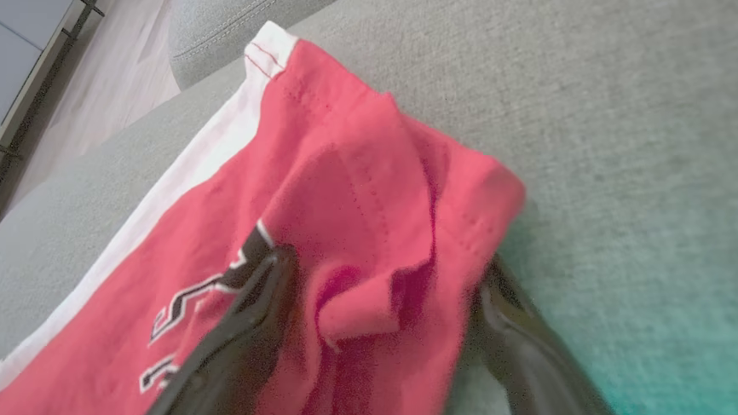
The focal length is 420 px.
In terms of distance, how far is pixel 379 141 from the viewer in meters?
0.099

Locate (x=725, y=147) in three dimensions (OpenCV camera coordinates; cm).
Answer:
(7.0, -1.2, 8.0)

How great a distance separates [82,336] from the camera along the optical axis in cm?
12.9

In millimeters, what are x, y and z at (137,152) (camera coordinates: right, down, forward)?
(-149, -35, 271)

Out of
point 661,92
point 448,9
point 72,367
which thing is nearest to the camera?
point 661,92

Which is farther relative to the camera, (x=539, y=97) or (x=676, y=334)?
(x=539, y=97)

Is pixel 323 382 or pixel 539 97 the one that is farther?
pixel 539 97

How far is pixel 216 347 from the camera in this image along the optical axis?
0.075m

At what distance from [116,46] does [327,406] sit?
93.14 inches

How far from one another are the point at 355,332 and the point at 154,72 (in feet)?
5.526

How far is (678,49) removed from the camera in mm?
96

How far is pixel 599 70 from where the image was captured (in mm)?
105

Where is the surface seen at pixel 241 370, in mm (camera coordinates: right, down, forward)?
(-23, 29, 74)

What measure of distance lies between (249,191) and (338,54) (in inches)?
3.37

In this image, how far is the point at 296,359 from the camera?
0.300 ft

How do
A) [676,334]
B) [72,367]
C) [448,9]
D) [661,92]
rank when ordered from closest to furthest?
[676,334] < [661,92] < [72,367] < [448,9]

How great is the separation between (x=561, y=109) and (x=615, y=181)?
26mm

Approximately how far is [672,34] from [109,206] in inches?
10.79

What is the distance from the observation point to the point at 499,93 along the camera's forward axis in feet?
0.391

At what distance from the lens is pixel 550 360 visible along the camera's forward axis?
0.068 metres

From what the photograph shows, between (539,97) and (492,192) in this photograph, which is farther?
(539,97)

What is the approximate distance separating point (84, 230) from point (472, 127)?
0.242 metres

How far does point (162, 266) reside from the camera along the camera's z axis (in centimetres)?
13.3
